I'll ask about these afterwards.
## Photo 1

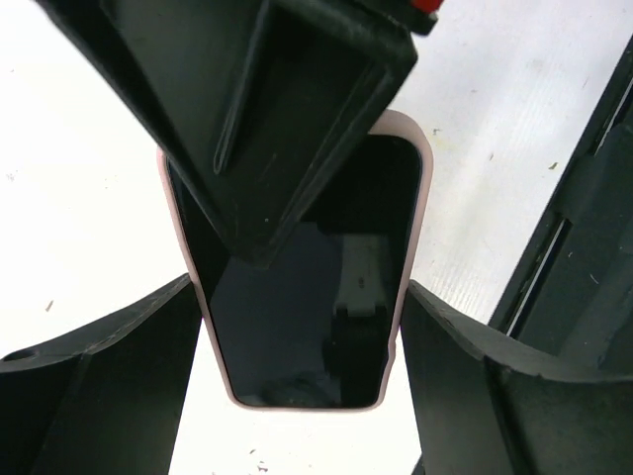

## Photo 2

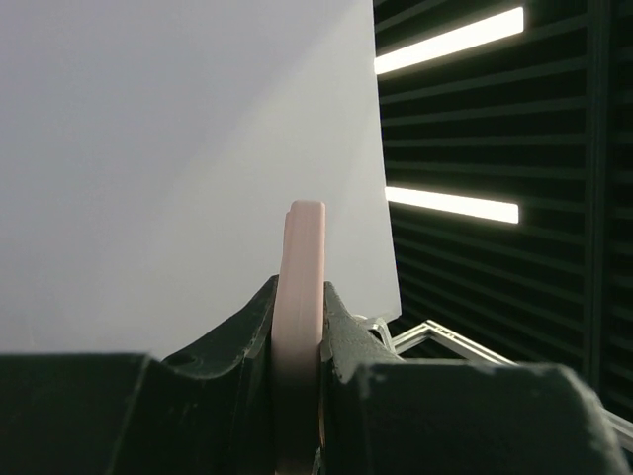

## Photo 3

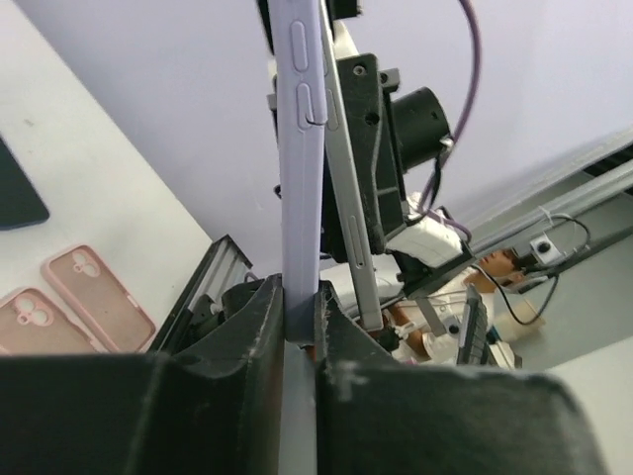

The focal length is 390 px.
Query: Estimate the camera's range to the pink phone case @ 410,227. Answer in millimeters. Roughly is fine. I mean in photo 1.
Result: about 121 millimetres
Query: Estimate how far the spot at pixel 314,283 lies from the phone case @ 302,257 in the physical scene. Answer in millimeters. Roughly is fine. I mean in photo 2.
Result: about 10 millimetres
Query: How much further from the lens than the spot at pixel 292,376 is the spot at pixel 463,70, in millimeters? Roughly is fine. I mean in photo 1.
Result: about 156 millimetres
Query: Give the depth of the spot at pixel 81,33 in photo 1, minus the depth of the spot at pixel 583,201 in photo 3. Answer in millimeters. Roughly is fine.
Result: -670 millimetres
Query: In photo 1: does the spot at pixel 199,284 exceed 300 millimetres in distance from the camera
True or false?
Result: false
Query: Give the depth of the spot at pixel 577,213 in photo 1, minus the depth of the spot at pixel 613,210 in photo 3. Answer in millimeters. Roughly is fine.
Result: -2741 millimetres
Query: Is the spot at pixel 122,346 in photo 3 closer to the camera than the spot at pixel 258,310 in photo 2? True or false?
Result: false
